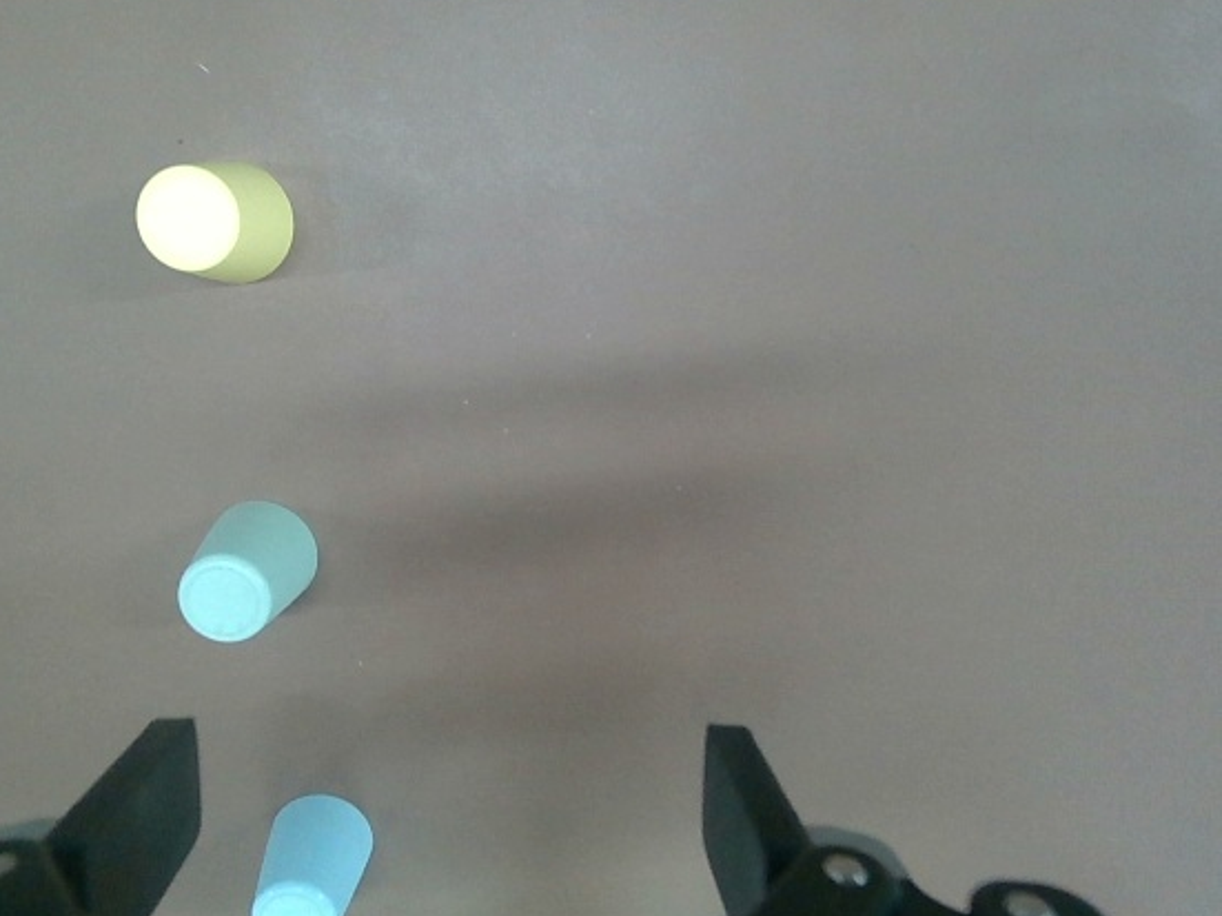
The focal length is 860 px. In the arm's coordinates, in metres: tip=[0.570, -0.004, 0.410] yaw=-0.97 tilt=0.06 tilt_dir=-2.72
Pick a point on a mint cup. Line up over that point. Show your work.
Mint cup: at (247, 573)
Where the gripper would land: (502, 410)
Error right in the picture ~ -0.147 m
Error up in the picture ~ -0.080 m
Picture right, in the arm's axes = (cos(yaw), sin(yaw)) = (cos(-0.97), sin(-0.97)) = (0.565, -0.825)
Picture up, in the arm's axes = (-sin(yaw), cos(yaw)) = (0.825, 0.565)
Move = error right * picture right + error up * picture up = -0.147 * (0.565, -0.825) + (-0.080) * (0.825, 0.565) = (-0.149, 0.076) m
Target = tip + move = (0.570, -0.004) + (-0.149, 0.076) = (0.421, 0.072) m
Distance to move = sqrt((-0.149)**2 + 0.076**2) = 0.167 m
Already lined up (within 0.02 m)? 0.167 >= 0.02, so no
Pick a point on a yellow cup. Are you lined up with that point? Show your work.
Yellow cup: at (214, 222)
Where the gripper would land: (502, 410)
Error right in the picture ~ -0.153 m
Error up in the picture ~ 0.118 m
Picture right, in the arm's axes = (cos(yaw), sin(yaw)) = (cos(-0.97), sin(-0.97)) = (0.565, -0.825)
Picture up, in the arm's axes = (-sin(yaw), cos(yaw)) = (0.825, 0.565)
Move = error right * picture right + error up * picture up = -0.153 * (0.565, -0.825) + 0.118 * (0.825, 0.565) = (0.011, 0.193) m
Target = tip + move = (0.570, -0.004) + (0.011, 0.193) = (0.581, 0.189) m
Distance to move = sqrt(0.011**2 + 0.193**2) = 0.193 m
Lined up (within 0.02 m)? 0.193 >= 0.02, so no
